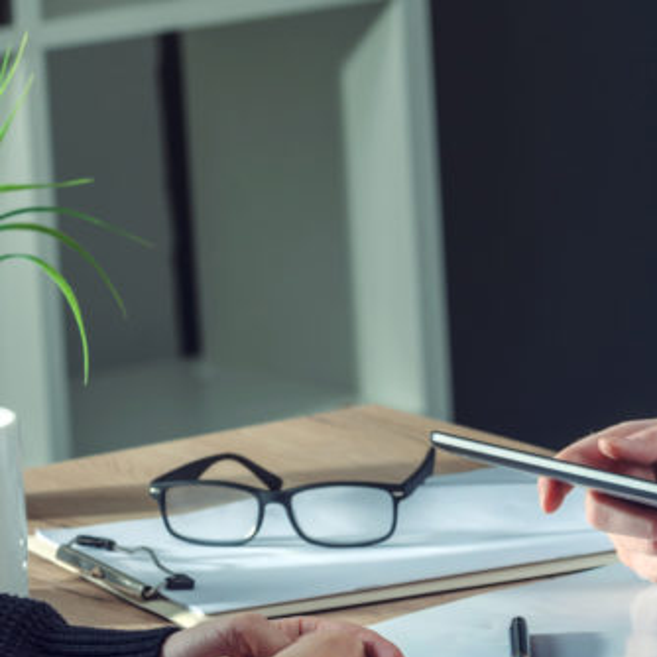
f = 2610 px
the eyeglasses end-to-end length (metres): 0.13
